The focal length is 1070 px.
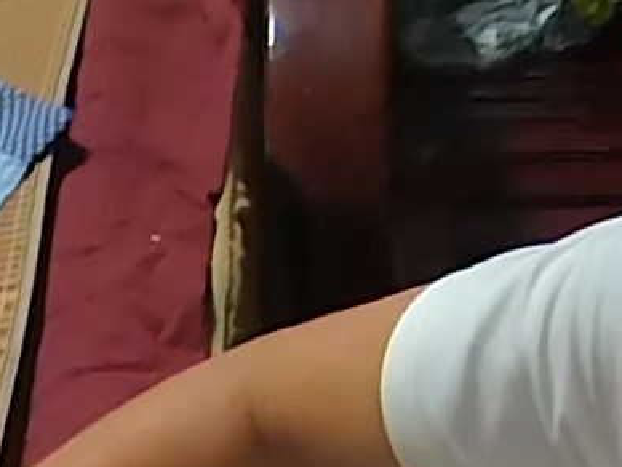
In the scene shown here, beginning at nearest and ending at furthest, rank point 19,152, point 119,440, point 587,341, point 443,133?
point 587,341
point 119,440
point 19,152
point 443,133

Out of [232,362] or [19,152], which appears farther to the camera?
[19,152]

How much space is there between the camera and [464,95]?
927 millimetres

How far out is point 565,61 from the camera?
3.166 ft

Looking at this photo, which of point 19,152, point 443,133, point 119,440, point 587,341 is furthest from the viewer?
point 443,133

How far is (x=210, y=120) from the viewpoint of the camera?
2.386 feet

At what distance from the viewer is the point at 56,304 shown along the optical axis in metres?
0.62

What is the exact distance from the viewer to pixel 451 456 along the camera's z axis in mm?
371

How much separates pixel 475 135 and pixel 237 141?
0.25 metres

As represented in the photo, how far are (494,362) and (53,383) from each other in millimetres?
318

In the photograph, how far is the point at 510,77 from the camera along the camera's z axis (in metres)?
0.96

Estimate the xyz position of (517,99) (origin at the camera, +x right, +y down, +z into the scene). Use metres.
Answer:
(0.177, -0.114, 0.933)

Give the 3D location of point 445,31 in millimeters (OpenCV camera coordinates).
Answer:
(119, -180, 969)

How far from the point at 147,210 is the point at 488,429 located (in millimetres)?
353

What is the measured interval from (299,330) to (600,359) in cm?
15.9

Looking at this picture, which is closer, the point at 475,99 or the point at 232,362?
the point at 232,362

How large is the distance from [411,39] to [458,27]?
0.05 m

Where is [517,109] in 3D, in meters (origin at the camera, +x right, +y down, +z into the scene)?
(0.175, -0.105, 0.923)

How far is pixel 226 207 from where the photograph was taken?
0.68 meters

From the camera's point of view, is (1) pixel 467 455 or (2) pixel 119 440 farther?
(2) pixel 119 440

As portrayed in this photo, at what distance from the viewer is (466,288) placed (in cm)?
39.0

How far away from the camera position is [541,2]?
3.187ft

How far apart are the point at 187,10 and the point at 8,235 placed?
9.23 inches
